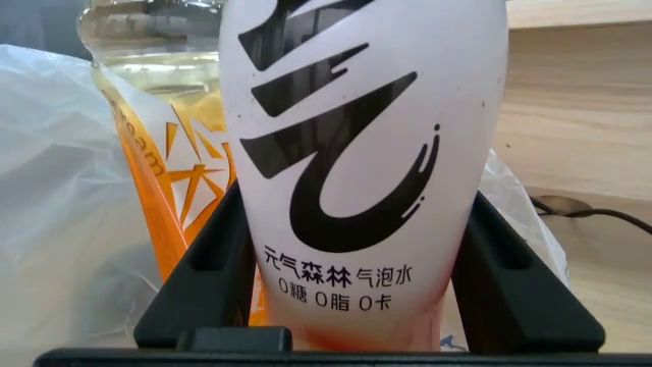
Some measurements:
The distance from the camera to the spot at pixel (x=227, y=306) comes out to 71 mm.
The spot at pixel (x=564, y=321) and the spot at pixel (x=567, y=97) sit about 321 mm from each other.
Relative to the camera, the spot at pixel (x=567, y=97) sits at a depth of 307 mm.
